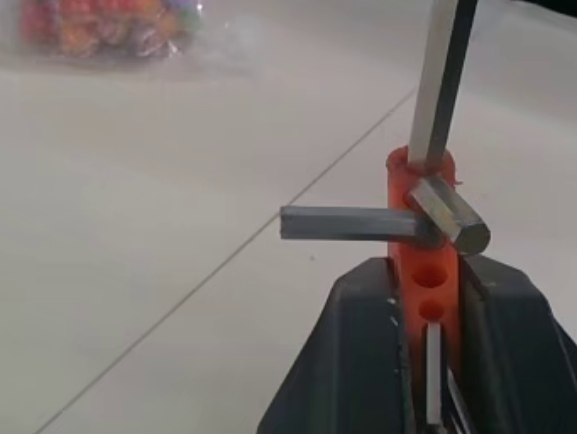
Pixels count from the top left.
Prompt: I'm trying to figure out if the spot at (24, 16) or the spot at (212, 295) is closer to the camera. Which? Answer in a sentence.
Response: Measured from the camera, the closer of the spot at (24, 16) and the spot at (212, 295) is the spot at (212, 295).

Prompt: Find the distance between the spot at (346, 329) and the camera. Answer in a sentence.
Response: The distance from the camera to the spot at (346, 329) is 70mm.

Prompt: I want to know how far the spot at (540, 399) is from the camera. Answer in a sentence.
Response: In this image, the depth of the spot at (540, 399) is roughly 62mm.

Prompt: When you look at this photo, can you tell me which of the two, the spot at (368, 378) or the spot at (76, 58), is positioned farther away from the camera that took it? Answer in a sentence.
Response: Of the two, the spot at (368, 378) and the spot at (76, 58), the farther is the spot at (76, 58).

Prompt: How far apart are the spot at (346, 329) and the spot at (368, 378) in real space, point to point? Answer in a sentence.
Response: The actual distance between the spot at (346, 329) and the spot at (368, 378) is close to 7mm.

